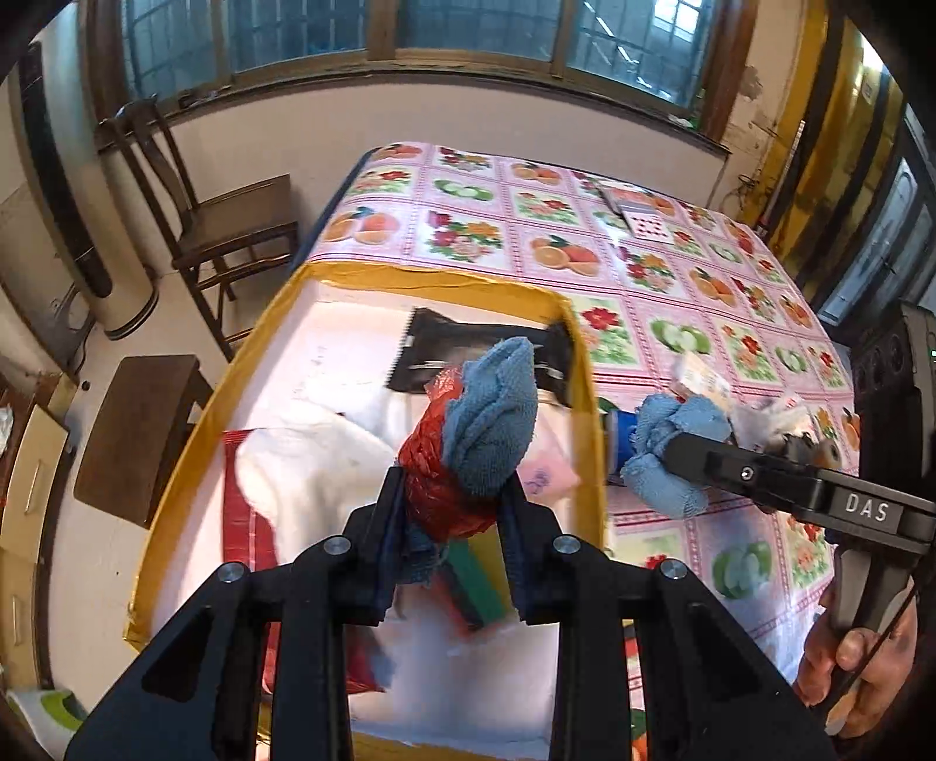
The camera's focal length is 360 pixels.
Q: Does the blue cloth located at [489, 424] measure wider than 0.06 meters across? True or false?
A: False
